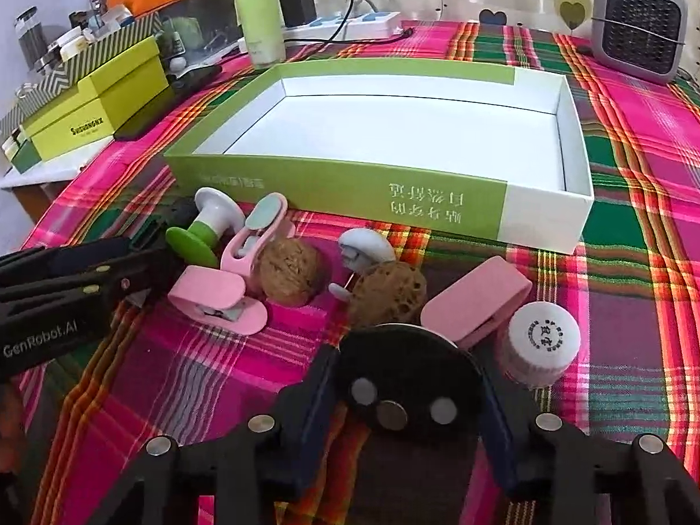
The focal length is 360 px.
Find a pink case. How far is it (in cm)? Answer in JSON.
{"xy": [477, 302], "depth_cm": 11.8}
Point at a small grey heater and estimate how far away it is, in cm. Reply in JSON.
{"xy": [637, 31], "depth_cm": 26.9}
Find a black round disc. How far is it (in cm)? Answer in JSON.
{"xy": [403, 374], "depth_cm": 10.1}
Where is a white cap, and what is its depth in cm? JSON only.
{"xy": [539, 336], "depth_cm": 11.1}
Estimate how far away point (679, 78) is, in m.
0.340
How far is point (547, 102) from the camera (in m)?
0.230
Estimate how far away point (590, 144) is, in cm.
21.2
